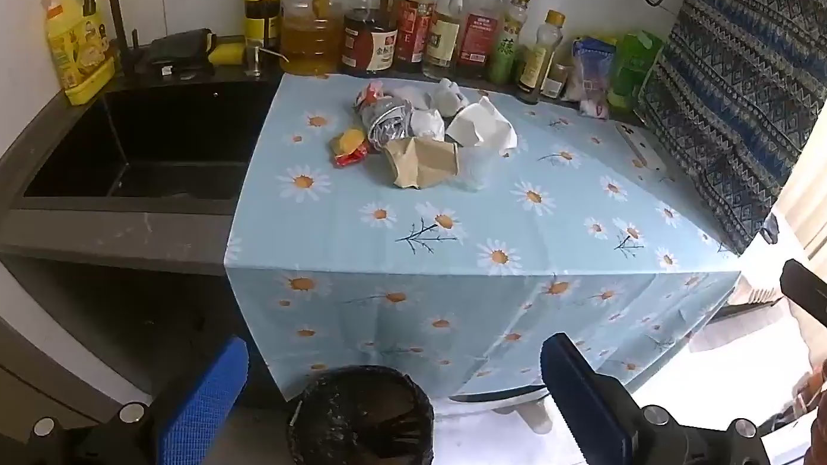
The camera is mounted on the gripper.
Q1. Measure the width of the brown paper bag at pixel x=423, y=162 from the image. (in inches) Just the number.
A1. 3.1

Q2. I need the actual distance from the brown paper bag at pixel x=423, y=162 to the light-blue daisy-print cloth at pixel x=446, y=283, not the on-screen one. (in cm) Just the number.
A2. 14.9

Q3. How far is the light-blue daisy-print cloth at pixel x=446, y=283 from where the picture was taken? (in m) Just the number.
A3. 0.399

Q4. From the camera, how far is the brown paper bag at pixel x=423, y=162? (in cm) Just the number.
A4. 44.0

